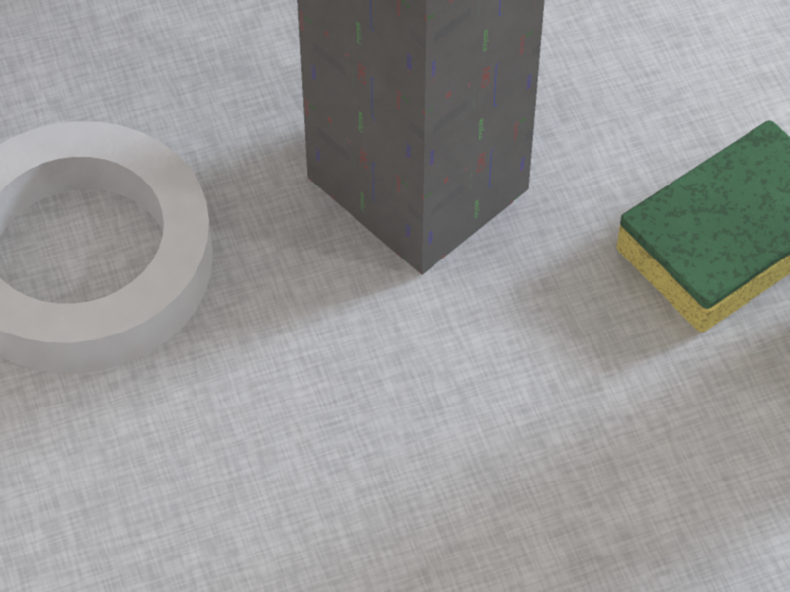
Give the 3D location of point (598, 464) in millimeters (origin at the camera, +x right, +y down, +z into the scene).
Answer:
(83, 68, 900)

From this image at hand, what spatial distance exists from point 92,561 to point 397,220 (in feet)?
0.63

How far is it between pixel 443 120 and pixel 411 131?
0.045 ft

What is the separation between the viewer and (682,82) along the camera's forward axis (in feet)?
3.31

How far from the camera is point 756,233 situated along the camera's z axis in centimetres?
93.2

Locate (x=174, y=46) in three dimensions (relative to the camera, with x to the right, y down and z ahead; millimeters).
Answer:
(-102, -115, 1021)

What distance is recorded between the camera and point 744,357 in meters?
0.93

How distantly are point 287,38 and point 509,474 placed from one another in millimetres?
248

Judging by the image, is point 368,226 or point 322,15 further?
point 368,226

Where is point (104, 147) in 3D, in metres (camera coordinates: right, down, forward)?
(-0.126, -0.064, 0.959)

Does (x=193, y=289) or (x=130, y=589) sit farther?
(x=193, y=289)

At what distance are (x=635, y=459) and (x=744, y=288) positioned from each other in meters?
0.09

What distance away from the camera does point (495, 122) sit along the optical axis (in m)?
0.91

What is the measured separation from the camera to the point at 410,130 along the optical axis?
0.88 m

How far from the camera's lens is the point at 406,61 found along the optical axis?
2.762 ft

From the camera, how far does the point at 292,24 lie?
102.9 centimetres

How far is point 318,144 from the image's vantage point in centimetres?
94.9

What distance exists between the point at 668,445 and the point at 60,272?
269 mm

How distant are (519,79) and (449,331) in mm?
112

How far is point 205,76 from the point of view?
101.1cm
